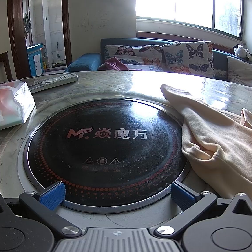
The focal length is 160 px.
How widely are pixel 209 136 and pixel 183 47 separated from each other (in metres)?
1.72

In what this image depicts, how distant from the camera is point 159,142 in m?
0.21

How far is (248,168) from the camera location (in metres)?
0.14

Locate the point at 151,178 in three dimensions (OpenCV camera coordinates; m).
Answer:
(0.027, 0.054, 0.162)

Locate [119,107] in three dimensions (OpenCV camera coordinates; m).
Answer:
(-0.012, -0.033, 0.291)

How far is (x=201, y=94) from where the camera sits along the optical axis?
0.36 meters

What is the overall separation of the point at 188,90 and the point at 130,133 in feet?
0.75

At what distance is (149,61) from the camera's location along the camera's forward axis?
1611 mm

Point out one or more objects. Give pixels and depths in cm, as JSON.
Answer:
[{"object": "round black hotplate", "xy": [104, 152], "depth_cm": 19.5}]

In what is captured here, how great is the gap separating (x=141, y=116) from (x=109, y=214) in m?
0.17

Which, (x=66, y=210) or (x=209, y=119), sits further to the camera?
(x=209, y=119)

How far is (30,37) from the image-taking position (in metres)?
2.90

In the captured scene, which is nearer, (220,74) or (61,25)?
(220,74)

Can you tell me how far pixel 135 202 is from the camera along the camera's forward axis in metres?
0.14

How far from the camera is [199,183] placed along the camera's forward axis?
0.509 feet

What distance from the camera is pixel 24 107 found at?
0.23 meters

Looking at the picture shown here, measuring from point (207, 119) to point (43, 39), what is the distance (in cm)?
429.5
